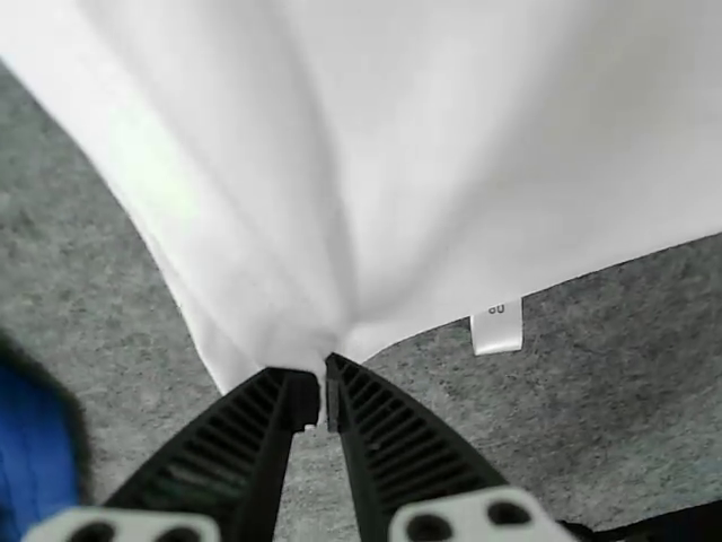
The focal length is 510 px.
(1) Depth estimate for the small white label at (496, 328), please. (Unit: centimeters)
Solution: 14.9 centimeters
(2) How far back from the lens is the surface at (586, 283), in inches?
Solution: 5.8 inches
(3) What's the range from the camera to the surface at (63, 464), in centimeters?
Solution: 14.8 centimeters
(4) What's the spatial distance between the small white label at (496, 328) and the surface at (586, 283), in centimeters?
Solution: 2.8 centimeters
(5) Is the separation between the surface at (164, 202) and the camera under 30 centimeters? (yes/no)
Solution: Yes
